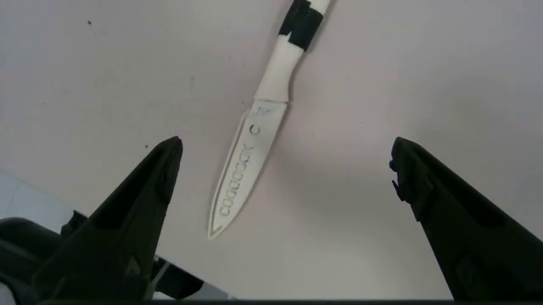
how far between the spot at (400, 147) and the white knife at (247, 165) 11.1 cm
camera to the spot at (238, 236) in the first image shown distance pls 21.3 cm
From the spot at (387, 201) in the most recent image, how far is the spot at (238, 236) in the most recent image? 11.3 cm
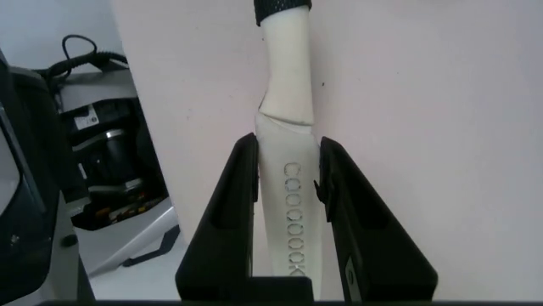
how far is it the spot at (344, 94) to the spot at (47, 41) 103.7 cm
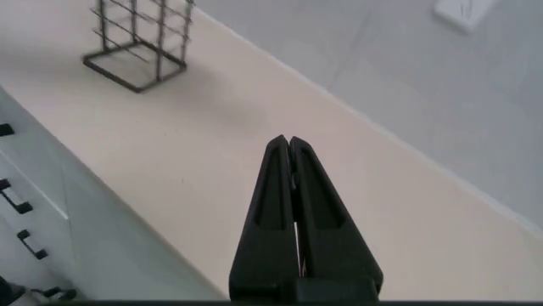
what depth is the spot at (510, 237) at 48.5 cm
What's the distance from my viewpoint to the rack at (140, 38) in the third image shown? 50.4 cm
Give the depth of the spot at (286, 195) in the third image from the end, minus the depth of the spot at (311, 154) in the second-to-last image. 8.5 cm
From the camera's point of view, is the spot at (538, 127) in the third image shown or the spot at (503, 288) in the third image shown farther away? The spot at (538, 127) in the third image shown
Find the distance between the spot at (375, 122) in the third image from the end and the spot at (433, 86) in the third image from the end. 4.4 cm
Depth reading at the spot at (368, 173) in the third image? 47.5 cm
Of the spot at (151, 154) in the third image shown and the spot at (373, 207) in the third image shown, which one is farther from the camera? The spot at (373, 207) in the third image shown
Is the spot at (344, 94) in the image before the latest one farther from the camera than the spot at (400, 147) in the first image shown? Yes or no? Yes
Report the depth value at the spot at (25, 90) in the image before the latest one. 30.8 cm
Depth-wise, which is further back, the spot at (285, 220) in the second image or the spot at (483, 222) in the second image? The spot at (483, 222) in the second image
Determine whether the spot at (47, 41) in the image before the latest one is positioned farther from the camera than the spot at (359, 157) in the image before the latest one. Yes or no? Yes
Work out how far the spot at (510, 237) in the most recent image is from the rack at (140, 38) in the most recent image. 75.4 cm
